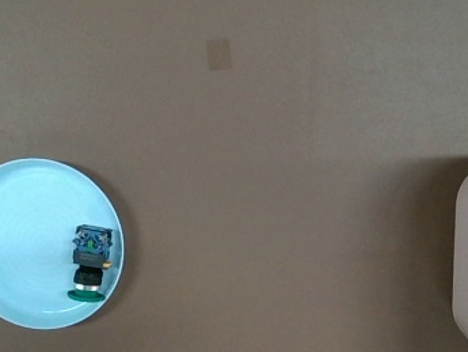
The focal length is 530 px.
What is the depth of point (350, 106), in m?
0.536
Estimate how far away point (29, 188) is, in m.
0.566
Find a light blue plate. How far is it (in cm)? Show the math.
Location: (22, 211)
Edge pixels: (38, 159), (38, 328)
Span in the image = 328 - 159 = 169 px
Actual span ≈ 18.4 cm
Depth = focal length · actual span / span in the image = 530 · 18.4 / 169 = 57.7 cm
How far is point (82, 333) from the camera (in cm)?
59.5
